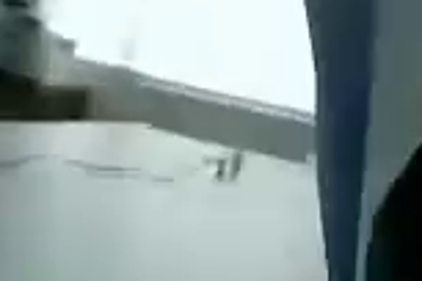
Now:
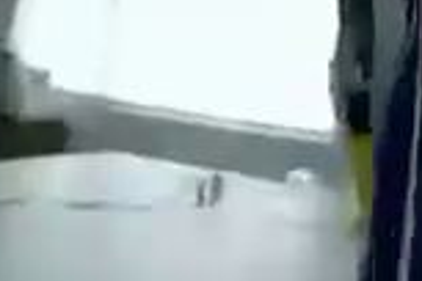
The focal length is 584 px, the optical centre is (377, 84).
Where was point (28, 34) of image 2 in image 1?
[57, 2]
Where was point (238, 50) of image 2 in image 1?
[266, 31]
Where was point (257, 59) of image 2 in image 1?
[285, 40]
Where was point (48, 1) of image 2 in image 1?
out of view
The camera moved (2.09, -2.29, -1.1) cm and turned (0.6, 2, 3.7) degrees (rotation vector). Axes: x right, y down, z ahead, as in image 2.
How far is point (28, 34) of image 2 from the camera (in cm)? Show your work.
In image 1: (57, 2)
Lens distortion: too large to triangulate
Depth: about 255.9 cm
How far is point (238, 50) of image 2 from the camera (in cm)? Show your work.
In image 1: (266, 31)
Lens distortion: small
Without the rotation = (266, 31) rotated by (-0.6, -2, -3.7) degrees = (242, 45)
Disparity in y = 45 - 50 = -5 px, too small to triangulate
Depth: about 251.3 cm
